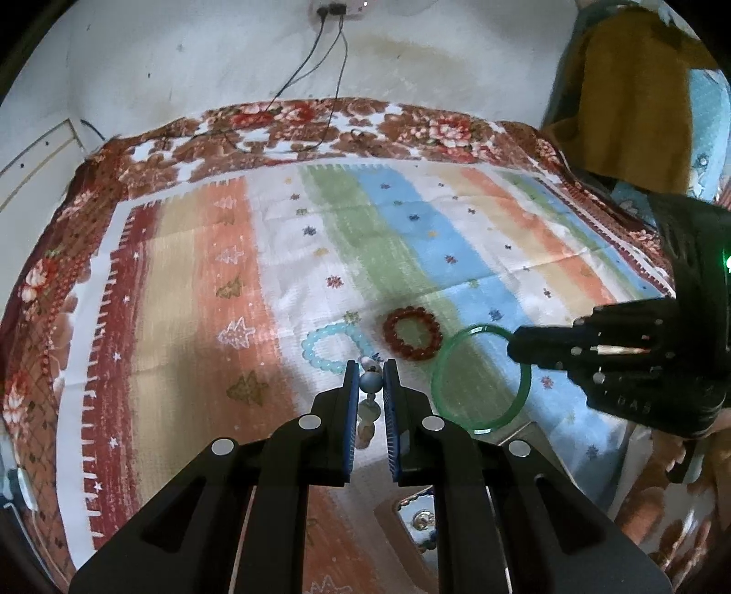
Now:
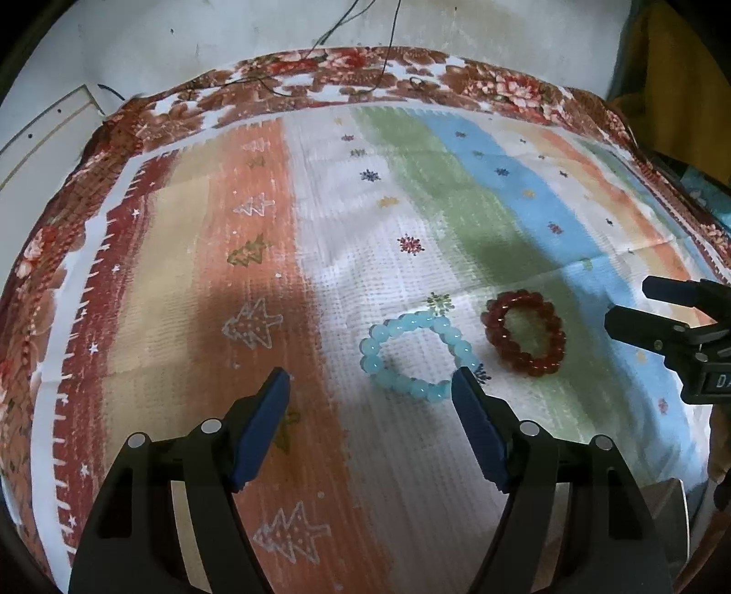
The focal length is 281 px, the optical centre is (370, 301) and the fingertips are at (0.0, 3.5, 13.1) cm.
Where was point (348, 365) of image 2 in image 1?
[295, 356]
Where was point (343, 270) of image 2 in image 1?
[291, 300]
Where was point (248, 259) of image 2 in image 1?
[230, 293]
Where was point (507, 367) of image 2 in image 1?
[396, 355]
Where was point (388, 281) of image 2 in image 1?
[318, 305]
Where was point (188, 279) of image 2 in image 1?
[189, 306]
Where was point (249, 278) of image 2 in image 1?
[232, 306]
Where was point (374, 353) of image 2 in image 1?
[310, 348]
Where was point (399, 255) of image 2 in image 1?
[326, 288]
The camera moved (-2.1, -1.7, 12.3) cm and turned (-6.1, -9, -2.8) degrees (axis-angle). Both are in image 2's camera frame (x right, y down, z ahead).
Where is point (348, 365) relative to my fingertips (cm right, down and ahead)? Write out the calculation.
Match in image 1: (295, 356)
Lens distortion: small
With the camera's turn undone = (295, 356) rotated by (6.1, 9, 2.8) degrees = (340, 322)
Shift in y = 322 - 365 = -43 px
Pixels from centre = 322 - 301 = 21 px
Depth = (focal length × move down - pixels from centre × move ahead) / shift = (281 × (-1.7) - 21 × 12.3) / (-43) = (-477.7 - 258.3) / (-43) = -736 / (-43) = 17.1 cm
Right of the camera = (x - centre x) × depth / focal length = (348 - 370) × 17.1 / 281 = -1.3 cm
Down from the camera = (y - centre y) × depth / focal length = (365 - 301) × 17.1 / 281 = 3.9 cm
Offset = (right, down, depth) - fingertips = (-1.3, 3.9, 17.1) - (0.0, 3.5, 13.1) = (-1.3, 0.4, 4.0) cm
If I closed now, would that point be between the fingertips? no
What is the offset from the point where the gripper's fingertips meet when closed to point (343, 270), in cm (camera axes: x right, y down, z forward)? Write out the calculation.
Match in image 1: (291, 300)
Lens distortion: small
With the camera's turn undone = (291, 300) rotated by (6.1, 9, 2.8) degrees = (337, 268)
Shift in x = 337 - 343 = -6 px, too small to triangulate
Depth by eye ≈ 20.9 cm
Right of the camera = (x - centre x) × depth / focal length = (343 - 370) × 20.9 / 281 = -2.0 cm
Down from the camera = (y - centre y) × depth / focal length = (270 - 301) × 20.9 / 281 = -2.3 cm
Offset = (right, down, depth) - fingertips = (-2.0, -2.3, 20.9) - (0.0, 3.5, 13.1) = (-2.0, -5.8, 7.8) cm
If I closed now, would that point be between the fingertips? no
